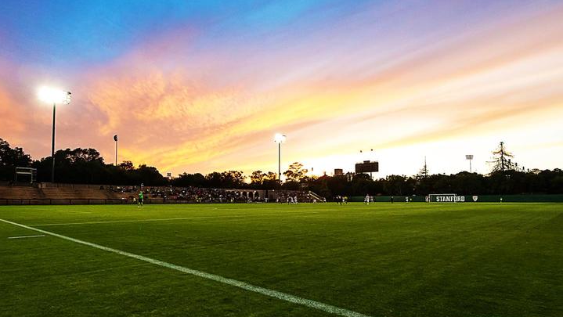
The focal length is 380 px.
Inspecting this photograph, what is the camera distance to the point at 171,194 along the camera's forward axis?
7035cm

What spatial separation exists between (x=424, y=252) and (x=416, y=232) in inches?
167

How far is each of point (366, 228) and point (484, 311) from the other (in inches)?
372

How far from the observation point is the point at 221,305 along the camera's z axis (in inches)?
164

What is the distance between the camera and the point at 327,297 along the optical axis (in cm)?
444

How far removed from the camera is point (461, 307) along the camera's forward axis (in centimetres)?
407

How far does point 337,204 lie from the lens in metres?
54.3

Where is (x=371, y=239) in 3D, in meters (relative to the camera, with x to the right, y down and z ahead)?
(2.36, 2.12, 10.00)

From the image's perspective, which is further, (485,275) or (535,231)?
(535,231)

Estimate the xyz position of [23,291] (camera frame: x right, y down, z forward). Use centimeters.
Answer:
(-313, 162, 481)

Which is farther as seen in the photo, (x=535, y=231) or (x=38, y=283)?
(x=535, y=231)

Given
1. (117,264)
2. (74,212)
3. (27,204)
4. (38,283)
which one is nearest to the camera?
(38,283)

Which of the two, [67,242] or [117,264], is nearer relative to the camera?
[117,264]

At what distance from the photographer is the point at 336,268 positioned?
20.4 ft

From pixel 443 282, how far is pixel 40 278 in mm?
5610

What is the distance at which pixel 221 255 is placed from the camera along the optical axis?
7526 mm

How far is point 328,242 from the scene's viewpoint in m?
9.52

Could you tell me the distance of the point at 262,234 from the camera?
11497 millimetres

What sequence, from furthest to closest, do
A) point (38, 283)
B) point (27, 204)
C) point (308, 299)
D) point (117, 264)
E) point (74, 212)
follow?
1. point (27, 204)
2. point (74, 212)
3. point (117, 264)
4. point (38, 283)
5. point (308, 299)

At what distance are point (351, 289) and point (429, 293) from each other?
0.94 meters

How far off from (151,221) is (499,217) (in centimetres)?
1745

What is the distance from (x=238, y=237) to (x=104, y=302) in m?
6.44

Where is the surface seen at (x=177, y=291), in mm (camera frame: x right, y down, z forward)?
(-1262, 1619, 4758)
